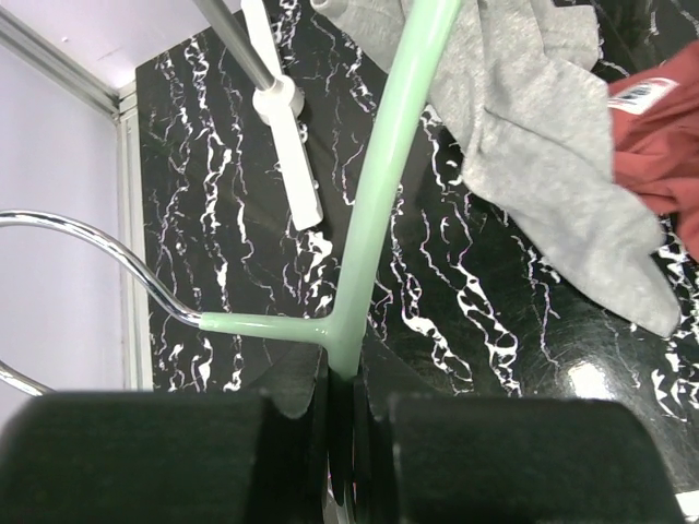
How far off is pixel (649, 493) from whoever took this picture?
30 mm
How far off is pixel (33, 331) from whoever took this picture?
473 mm
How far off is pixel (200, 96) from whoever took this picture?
602 mm
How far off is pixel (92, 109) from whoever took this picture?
672 mm
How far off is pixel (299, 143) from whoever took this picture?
491 mm
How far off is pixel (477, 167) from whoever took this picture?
373 mm
